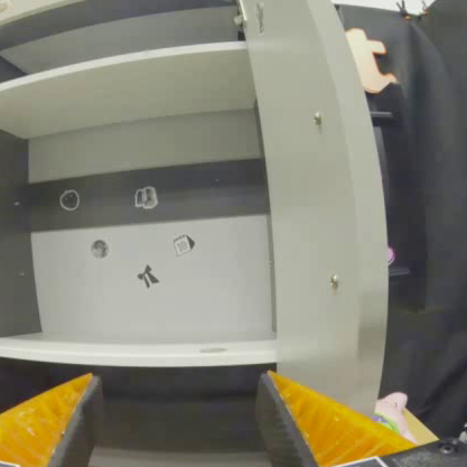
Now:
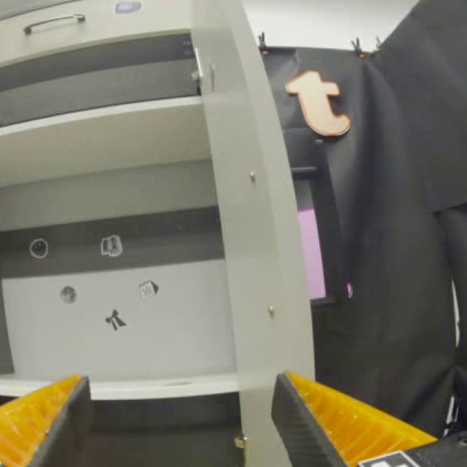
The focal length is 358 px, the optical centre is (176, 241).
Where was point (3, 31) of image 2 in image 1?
out of view
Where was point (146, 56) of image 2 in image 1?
[182, 3]
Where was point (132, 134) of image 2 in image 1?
[170, 81]
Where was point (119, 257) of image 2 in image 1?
[154, 209]
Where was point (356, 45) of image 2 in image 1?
[402, 7]
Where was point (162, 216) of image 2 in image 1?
[202, 169]
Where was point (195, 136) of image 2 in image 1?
[238, 82]
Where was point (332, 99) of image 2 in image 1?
[378, 57]
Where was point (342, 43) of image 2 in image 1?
[386, 3]
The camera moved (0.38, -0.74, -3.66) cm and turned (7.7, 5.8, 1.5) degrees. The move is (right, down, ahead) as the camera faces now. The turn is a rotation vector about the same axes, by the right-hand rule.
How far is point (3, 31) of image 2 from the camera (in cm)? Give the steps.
Match in image 1: out of view, so can't triangulate
Depth by eye ≈ 48.4 cm
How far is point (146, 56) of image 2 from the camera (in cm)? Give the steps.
Match in image 1: (182, 3)
Lens distortion: too large to triangulate
Depth by eye ≈ 53.6 cm
